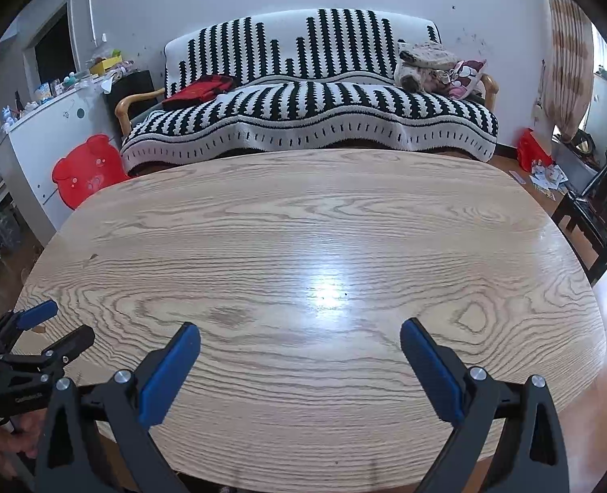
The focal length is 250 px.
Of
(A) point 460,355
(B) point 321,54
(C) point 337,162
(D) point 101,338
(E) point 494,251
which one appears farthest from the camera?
(B) point 321,54

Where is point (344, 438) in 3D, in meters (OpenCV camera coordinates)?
(0.032, 0.151, 0.150)

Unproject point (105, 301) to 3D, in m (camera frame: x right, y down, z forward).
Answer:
(-0.276, 0.075, 0.257)

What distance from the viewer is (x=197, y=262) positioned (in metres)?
0.30

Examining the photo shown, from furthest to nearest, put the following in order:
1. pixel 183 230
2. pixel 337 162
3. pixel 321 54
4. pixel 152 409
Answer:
pixel 321 54
pixel 337 162
pixel 183 230
pixel 152 409

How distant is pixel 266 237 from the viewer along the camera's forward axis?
315mm

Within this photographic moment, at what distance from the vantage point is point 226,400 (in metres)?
0.18

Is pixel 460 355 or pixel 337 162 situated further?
pixel 337 162

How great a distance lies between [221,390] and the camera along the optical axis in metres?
0.18

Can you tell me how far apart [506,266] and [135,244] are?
0.55 m

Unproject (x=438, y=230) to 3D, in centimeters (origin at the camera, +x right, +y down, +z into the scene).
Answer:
(18.4, -2.3, 30.2)

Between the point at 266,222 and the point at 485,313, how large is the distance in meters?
0.30

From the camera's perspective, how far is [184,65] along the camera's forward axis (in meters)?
1.01

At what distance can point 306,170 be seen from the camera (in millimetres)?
431

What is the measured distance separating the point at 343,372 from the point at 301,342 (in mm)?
48

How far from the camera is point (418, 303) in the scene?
0.757ft

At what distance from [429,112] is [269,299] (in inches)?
34.23

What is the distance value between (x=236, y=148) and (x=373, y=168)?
0.59 meters

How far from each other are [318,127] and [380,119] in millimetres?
220

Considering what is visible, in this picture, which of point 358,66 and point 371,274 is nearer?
point 371,274

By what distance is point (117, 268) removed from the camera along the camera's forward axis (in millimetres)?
300

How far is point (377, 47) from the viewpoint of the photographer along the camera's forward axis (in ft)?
3.12

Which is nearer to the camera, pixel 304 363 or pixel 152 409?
pixel 152 409
